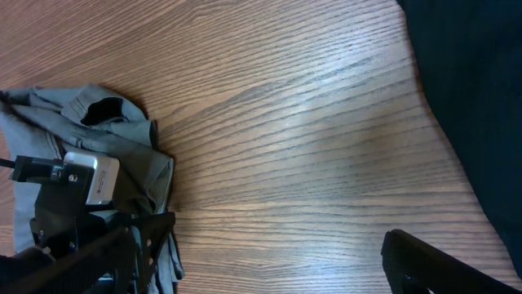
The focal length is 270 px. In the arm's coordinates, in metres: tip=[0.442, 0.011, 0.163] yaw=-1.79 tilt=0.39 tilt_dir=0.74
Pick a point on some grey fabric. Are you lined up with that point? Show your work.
Grey fabric: pixel (57, 121)
Going straight down, the gripper lands at: (315, 147)
Gap right in the image ~ -0.329 m
Gap up in the image ~ 0.013 m
Image right, in the arm's axes = (cos(yaw), sin(yaw)) = (cos(-1.79), sin(-1.79)) = (-0.217, -0.976)
Image up, in the arm's axes = (-sin(yaw), cos(yaw)) = (0.976, -0.217)
Move = gap right * image right + gap up * image up = -0.329 * (-0.217, -0.976) + 0.013 * (0.976, -0.217) = (0.084, 0.318) m
New position = tip + move = (0.442, 0.011) + (0.084, 0.318) = (0.526, 0.329) m
Length of the move = sqrt(0.084**2 + 0.318**2) = 0.329 m
Lined up (within 0.02 m)? 0.329 >= 0.02, so no
